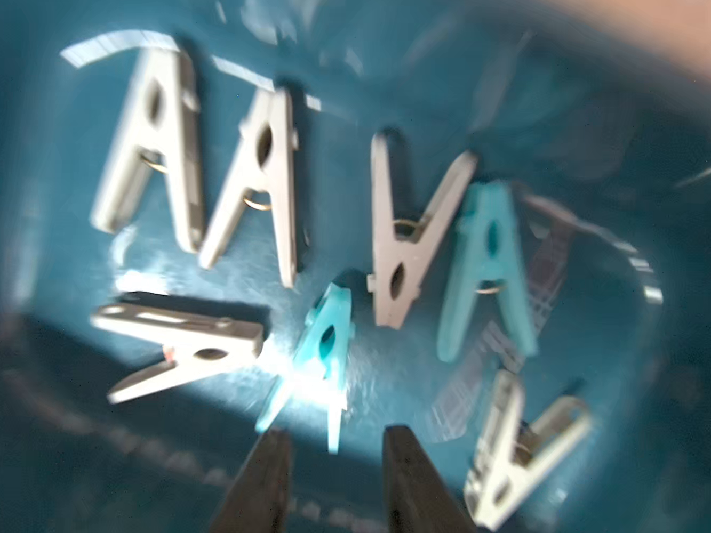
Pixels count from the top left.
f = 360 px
<question>Is the surface at (x=189, y=124) nearer to the camera than the surface at (x=338, y=483), or the other way round? Answer in a sentence.</question>
<answer>Looking at the surface at (x=338, y=483) and the surface at (x=189, y=124), the camera sits closer to the surface at (x=189, y=124).</answer>
<question>Less than 20 centimetres between the lens and the clothespins near (x=249, y=182)? True or false?</question>
<answer>true</answer>
<question>Quick check: how far is the surface at (x=650, y=219) from the clothespins near (x=249, y=182)? Answer in a sentence.</question>
<answer>A string stretched from the surface at (x=650, y=219) to the clothespins near (x=249, y=182) would measure 13.0 centimetres.</answer>
<question>Tell me the distance from the viewpoint to the surface at (x=650, y=219). Answer in a sentence.</question>
<answer>From the viewpoint of this photo, the surface at (x=650, y=219) is 12.4 centimetres away.</answer>
